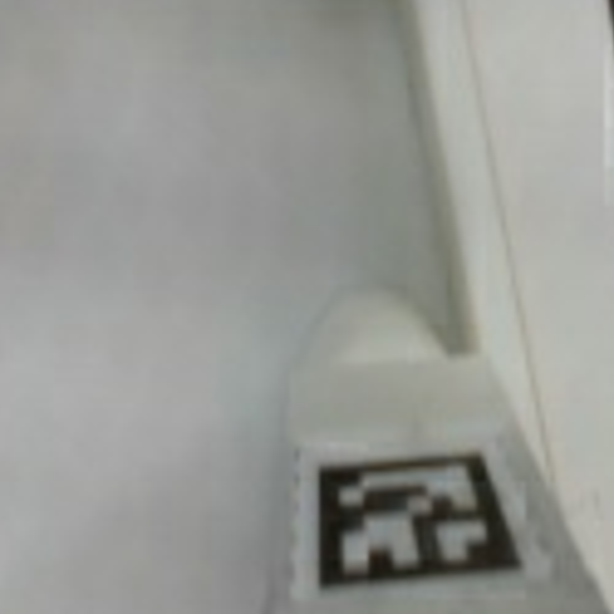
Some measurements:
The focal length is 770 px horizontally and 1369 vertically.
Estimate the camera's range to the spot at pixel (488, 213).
around 11.7 cm
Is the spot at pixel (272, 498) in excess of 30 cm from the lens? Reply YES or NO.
NO
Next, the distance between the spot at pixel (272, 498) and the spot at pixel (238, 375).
around 1.5 cm
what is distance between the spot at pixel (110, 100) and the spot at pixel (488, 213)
around 6.9 cm
